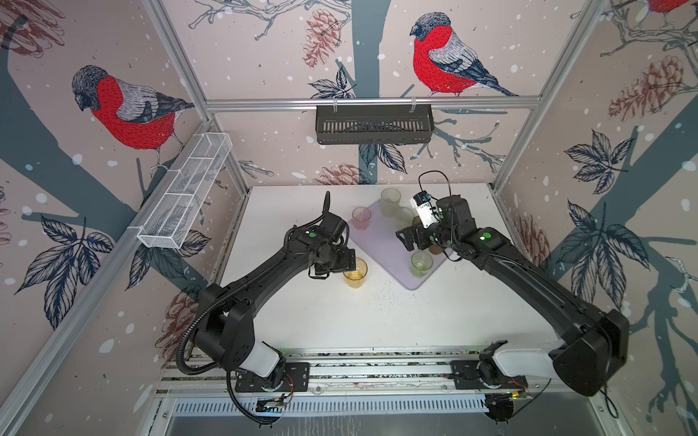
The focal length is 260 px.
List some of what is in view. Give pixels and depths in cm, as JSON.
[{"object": "bright green glass", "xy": [421, 262], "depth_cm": 95.8}, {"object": "rose pink glass", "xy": [360, 215], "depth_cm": 107.5}, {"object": "pale green tall glass", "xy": [389, 196], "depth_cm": 105.8}]
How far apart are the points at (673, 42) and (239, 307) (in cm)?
98.9
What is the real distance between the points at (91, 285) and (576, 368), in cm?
90.7
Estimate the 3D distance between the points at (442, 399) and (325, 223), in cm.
57.2
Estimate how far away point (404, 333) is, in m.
0.834
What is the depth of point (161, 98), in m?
0.772
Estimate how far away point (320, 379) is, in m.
0.752
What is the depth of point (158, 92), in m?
0.759
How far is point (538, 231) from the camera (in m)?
0.973
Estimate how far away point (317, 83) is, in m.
0.919
